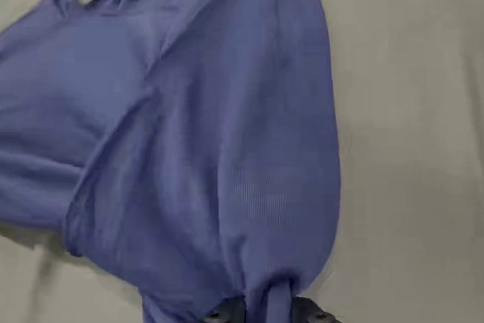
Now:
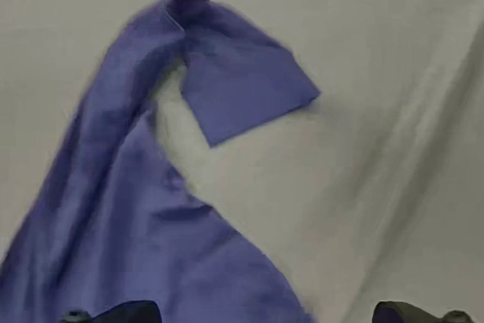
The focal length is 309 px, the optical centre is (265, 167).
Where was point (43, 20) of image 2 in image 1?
out of view
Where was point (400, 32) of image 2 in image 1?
out of view
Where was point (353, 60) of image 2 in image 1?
out of view
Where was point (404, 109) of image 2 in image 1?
out of view
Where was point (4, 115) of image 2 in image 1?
out of view
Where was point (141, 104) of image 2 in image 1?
out of view
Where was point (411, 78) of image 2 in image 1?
out of view
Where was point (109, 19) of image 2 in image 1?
out of view
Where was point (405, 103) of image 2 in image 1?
out of view
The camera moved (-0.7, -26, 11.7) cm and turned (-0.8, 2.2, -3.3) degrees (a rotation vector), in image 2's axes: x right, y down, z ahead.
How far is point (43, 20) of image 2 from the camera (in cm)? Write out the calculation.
Match in image 1: out of view, so can't triangulate
Depth ≈ 28.8 cm
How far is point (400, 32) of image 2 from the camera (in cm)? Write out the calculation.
Match in image 1: out of view, so can't triangulate
Depth ≈ 26.3 cm
